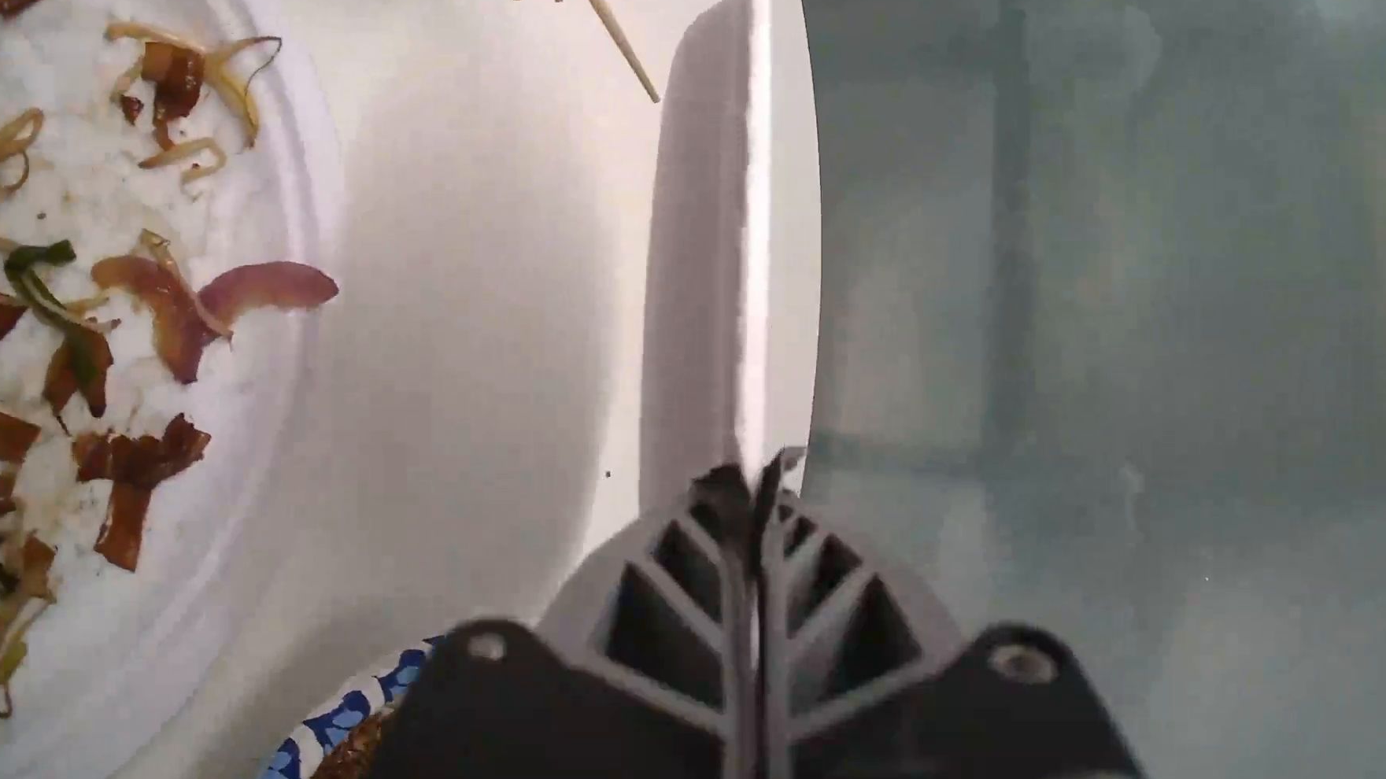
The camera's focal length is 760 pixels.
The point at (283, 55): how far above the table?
Its height is 0.023 meters.
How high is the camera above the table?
The camera is at 0.221 meters.
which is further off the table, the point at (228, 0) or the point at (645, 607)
The point at (645, 607) is higher.
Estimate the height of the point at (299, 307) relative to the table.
It's 0.019 meters up.
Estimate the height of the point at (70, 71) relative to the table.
It's 0.000 meters up.
